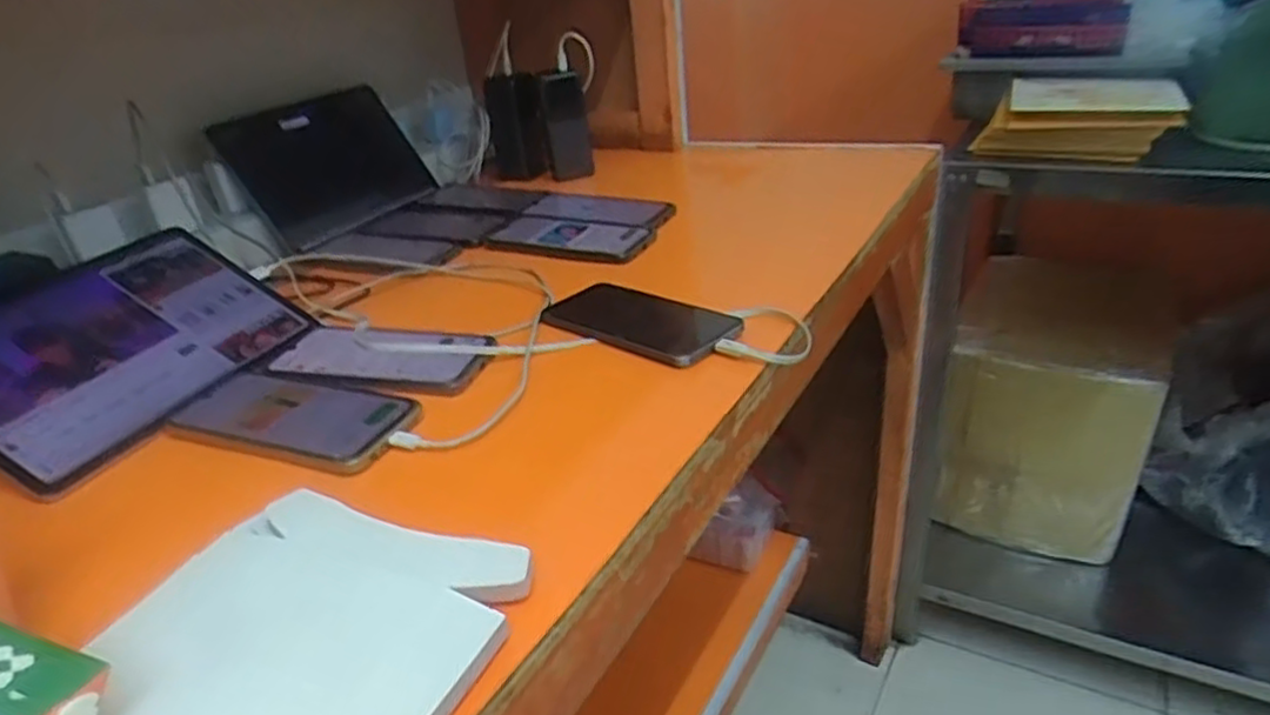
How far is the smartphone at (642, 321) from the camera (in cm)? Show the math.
Edge pixels: (548, 305), (715, 347)
Actual size parallel to the image plane ≈ 13.8 cm
Apparent size = √((715 - 548)² + (347 - 305)²) = 172 px
Focal length ≈ 780 px
Depth = focal length · actual size / apparent size = 780 · 13.8 / 172 = 62.6 cm
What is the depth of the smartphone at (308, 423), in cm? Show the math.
Edge pixels: (167, 423), (420, 407)
Actual size parallel to the image plane ≈ 17.7 cm
Apparent size = √((420 - 167)² + (423 - 407)²) = 254 px
Depth = focal length · actual size / apparent size = 780 · 17.7 / 254 = 54.4 cm
